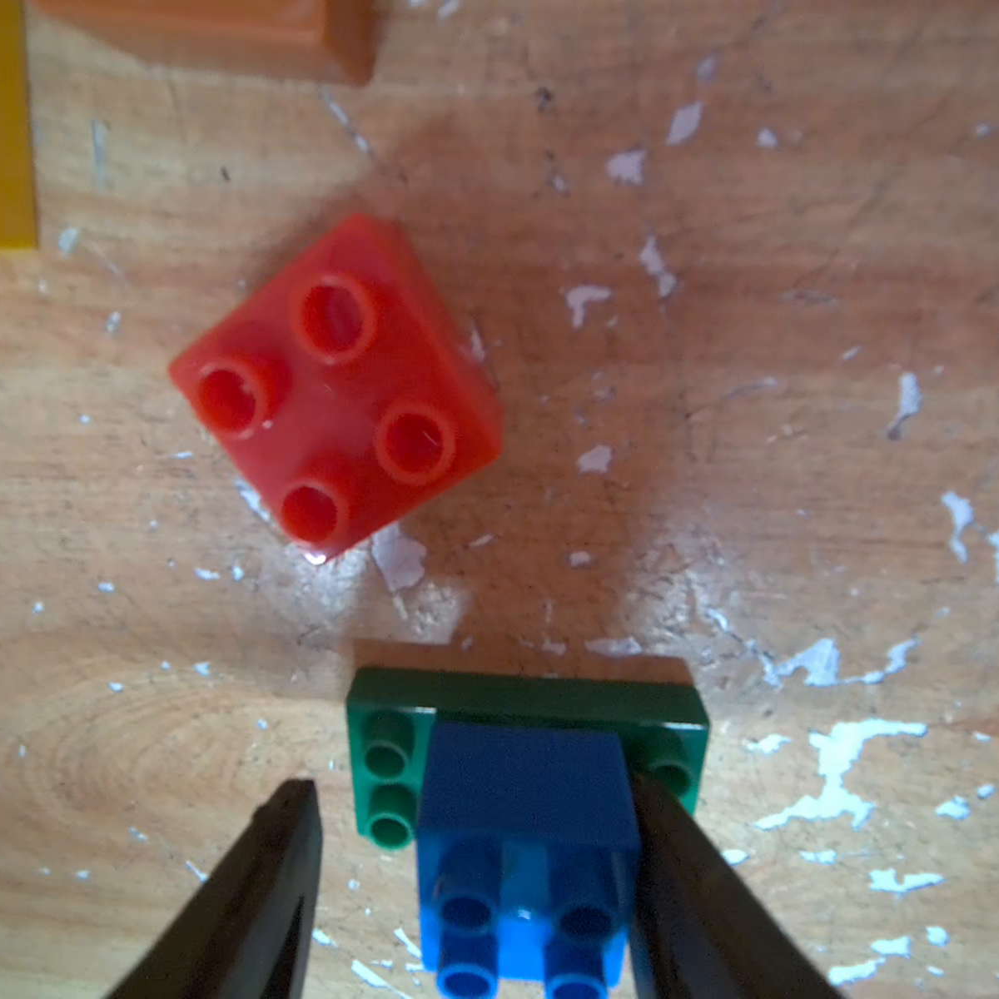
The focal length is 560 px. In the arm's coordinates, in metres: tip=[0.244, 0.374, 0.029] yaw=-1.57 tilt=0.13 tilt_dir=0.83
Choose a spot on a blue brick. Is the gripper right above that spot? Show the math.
Blue brick: at (520, 796)
Where the gripper would land: (470, 806)
Offset right in the image ≈ 0.008 m
Offset up in the image ≈ 0.012 m
Image right, in the arm's axes = (cos(yaw), sin(yaw)) = (cos(-1.57), sin(-1.57)) = (0.001, -1.000)
Image up, in the arm's axes = (-sin(yaw), cos(yaw)) = (1.000, 0.001)
Move = offset right × image right + offset up × image up = 0.008 × (0.001, -1.000) + 0.012 × (1.000, 0.001) = (0.012, -0.008) m
Goal = tip + move = (0.244, 0.374) + (0.012, -0.008) = (0.256, 0.366) m
Length of the move = √(0.012² + (-0.008)²) = 0.014 m
Lined up (within 0.02 m)? 0.014 < 0.02, so yes
